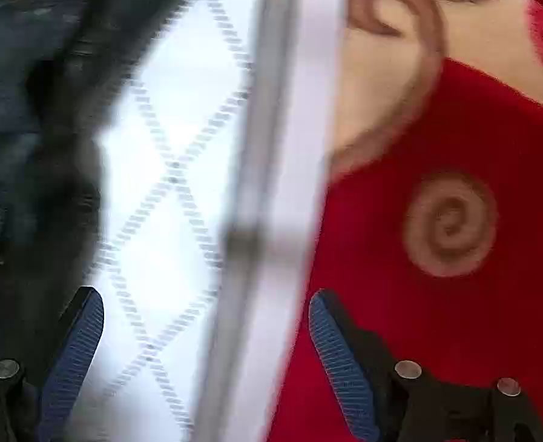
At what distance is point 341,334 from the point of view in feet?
0.298

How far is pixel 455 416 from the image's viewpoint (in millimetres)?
69

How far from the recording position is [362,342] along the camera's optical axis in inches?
3.50

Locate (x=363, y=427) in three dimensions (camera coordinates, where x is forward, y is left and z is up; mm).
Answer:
(74, -23, -46)

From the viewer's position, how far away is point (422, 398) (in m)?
0.069

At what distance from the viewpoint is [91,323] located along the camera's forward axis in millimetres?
95

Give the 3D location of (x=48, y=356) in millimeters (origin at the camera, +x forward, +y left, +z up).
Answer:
(72, 50, -33)

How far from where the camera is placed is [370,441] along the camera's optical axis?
0.070 metres

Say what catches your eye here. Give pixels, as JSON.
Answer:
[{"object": "white strip", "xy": [293, 88]}, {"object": "red patterned blanket", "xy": [468, 173]}, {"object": "white sheet", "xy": [183, 124]}]

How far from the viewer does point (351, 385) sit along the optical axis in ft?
0.271

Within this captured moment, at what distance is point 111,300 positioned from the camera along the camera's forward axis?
0.186 metres
